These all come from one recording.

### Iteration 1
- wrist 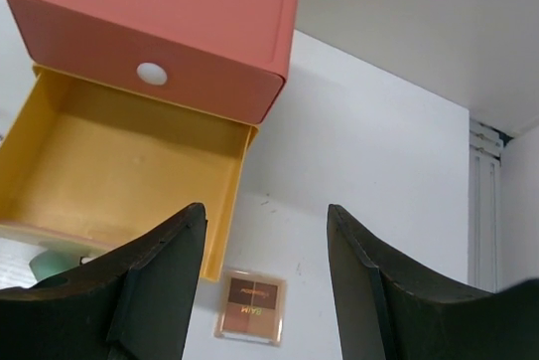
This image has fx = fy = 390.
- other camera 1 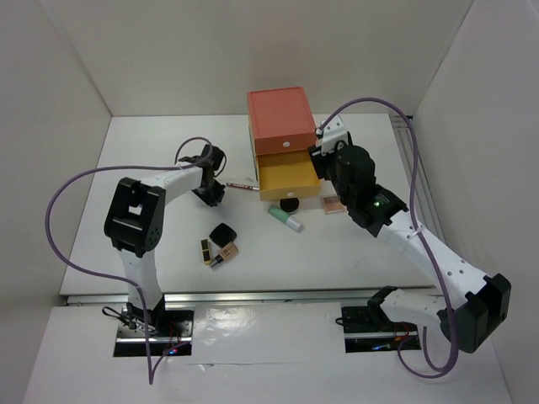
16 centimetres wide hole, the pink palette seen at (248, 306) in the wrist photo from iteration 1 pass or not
yes

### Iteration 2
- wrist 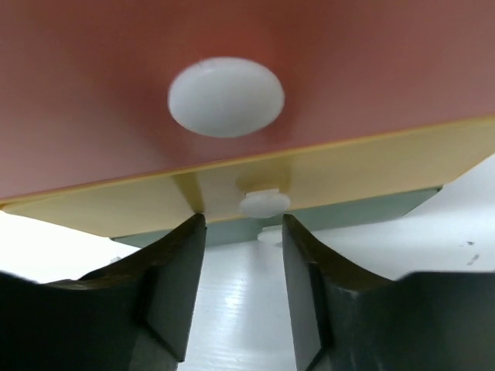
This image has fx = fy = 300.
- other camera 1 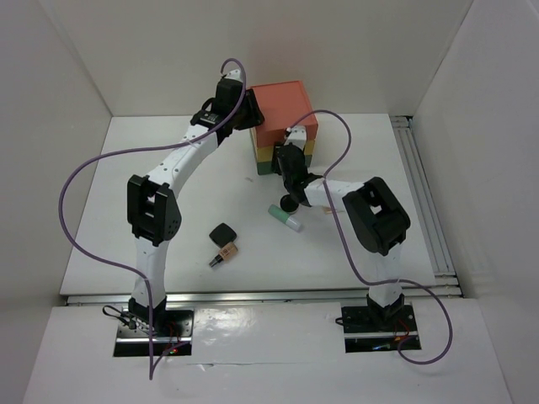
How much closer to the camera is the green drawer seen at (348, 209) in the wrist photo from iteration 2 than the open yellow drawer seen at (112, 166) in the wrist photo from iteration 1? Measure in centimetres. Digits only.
17.9
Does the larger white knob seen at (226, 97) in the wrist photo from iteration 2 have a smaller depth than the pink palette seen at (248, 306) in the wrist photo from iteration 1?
yes
